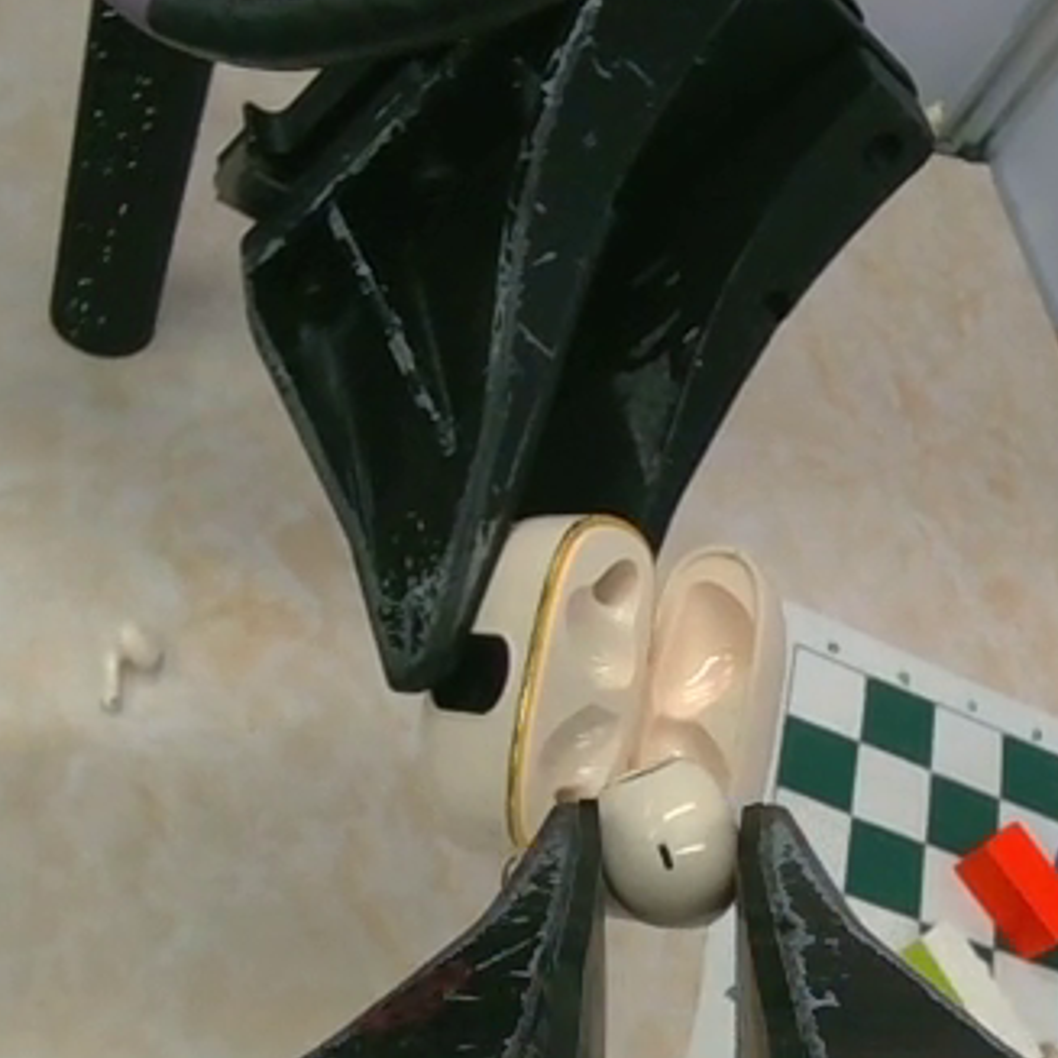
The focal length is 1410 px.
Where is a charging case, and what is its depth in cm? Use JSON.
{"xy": [619, 674], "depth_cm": 21.1}
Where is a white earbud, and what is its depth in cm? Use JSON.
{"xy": [664, 816], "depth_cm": 14.3}
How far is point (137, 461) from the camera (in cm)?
52.5
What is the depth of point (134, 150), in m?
0.466
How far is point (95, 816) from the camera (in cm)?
45.5
